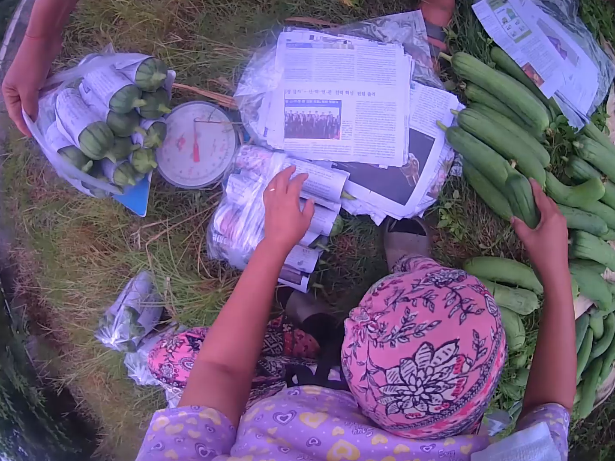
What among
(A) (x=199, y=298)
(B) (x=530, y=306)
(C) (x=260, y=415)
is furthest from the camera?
(A) (x=199, y=298)

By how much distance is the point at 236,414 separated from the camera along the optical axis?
0.26 metres

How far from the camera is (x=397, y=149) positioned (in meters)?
0.50

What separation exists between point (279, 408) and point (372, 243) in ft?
1.43

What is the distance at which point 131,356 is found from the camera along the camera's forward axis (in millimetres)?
690

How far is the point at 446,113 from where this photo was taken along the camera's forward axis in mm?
446

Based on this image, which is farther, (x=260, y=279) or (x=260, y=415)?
(x=260, y=279)

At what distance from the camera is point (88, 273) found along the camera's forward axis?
0.78 m

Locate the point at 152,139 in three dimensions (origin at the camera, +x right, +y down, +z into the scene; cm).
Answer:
(-25.2, -14.8, 35.6)

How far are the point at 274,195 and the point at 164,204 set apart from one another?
0.41 metres

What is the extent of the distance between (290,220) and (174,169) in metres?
0.34

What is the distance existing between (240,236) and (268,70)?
0.37 m

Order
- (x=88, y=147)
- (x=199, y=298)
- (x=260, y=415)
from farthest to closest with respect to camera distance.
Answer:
(x=199, y=298), (x=88, y=147), (x=260, y=415)

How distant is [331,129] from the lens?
0.53 metres

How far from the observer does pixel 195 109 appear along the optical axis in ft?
1.73

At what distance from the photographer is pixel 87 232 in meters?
0.86

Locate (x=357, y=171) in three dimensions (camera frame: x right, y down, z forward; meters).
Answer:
(0.107, -0.125, 0.546)

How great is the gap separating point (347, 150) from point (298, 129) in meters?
0.12

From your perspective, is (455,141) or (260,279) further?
(455,141)

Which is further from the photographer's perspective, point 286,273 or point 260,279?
point 286,273

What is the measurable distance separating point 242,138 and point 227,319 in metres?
0.45

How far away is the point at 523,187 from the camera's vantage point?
287 millimetres

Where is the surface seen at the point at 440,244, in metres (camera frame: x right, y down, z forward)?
(0.311, 0.034, 0.560)
